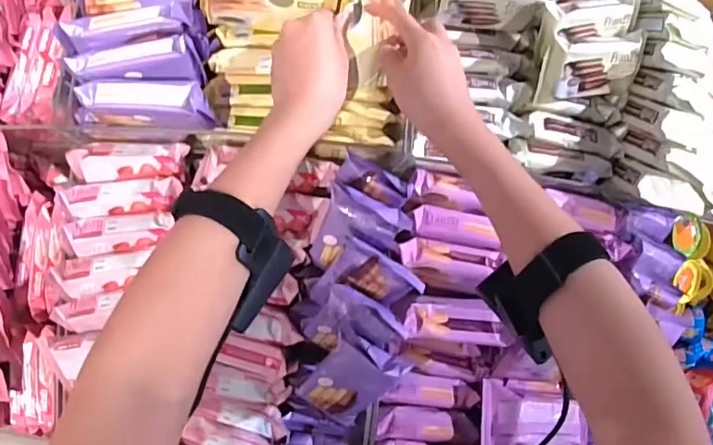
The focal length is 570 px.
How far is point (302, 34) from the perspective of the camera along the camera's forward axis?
41.0 centimetres

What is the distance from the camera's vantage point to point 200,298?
295 millimetres

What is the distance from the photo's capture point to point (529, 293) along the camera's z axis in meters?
0.32

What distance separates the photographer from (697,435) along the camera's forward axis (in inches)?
9.16

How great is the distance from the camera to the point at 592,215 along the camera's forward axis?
512mm

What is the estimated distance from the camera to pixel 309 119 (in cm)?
38.4

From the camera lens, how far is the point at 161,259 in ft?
0.96

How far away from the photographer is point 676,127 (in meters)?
0.60

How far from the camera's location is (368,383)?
19.18 inches
